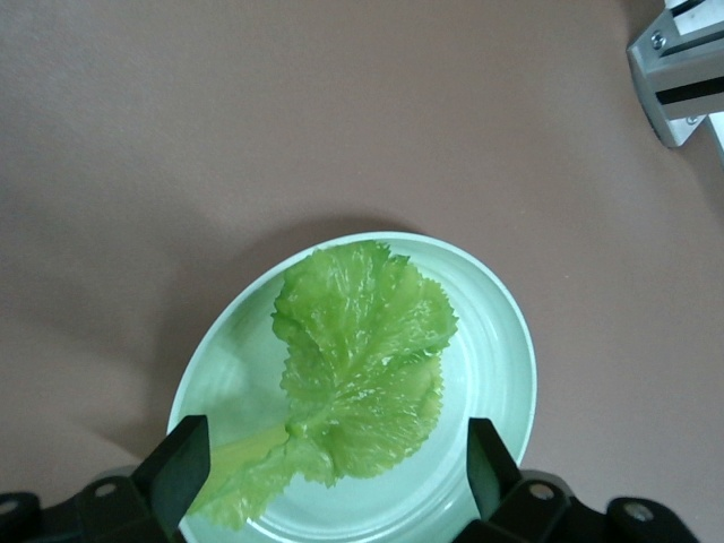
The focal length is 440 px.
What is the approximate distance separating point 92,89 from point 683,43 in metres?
0.329

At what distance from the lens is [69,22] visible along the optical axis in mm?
171

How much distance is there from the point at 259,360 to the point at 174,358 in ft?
0.128

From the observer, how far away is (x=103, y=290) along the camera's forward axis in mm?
189

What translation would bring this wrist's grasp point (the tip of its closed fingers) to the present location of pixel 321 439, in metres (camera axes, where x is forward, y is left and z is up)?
(0.055, 0.012, -0.020)

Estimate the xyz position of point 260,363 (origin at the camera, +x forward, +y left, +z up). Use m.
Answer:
(0.211, 0.051, -0.042)

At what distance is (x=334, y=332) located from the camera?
20.7 cm

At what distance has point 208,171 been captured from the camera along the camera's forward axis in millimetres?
198

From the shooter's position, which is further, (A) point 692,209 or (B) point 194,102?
(A) point 692,209

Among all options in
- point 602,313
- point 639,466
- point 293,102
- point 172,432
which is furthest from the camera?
point 639,466

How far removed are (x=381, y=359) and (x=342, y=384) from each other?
2.3 cm

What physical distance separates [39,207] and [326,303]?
0.124 meters

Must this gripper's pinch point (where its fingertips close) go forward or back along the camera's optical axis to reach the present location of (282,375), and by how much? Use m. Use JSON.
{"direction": "forward", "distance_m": 0.047}

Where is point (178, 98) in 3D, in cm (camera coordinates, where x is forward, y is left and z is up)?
(18.9, 8.1, 7.7)

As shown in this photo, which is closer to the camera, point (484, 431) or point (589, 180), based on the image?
point (484, 431)

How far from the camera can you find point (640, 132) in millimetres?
289

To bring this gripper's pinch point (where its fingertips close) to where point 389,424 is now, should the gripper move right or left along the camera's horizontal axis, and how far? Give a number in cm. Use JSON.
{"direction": "right", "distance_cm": 2.3}

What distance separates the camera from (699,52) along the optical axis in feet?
0.830

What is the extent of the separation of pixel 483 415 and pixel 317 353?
0.119m

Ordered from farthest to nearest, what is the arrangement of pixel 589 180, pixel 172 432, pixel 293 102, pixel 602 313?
pixel 602 313
pixel 589 180
pixel 293 102
pixel 172 432

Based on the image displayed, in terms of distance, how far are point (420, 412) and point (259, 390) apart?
8.6 cm

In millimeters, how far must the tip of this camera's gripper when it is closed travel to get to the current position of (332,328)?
56

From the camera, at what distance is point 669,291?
323mm

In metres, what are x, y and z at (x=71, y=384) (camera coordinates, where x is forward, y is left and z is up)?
(0.190, 0.128, -0.047)

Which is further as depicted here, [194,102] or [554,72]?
[554,72]

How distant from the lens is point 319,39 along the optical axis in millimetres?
207

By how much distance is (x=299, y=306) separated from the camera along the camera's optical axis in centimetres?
19.7
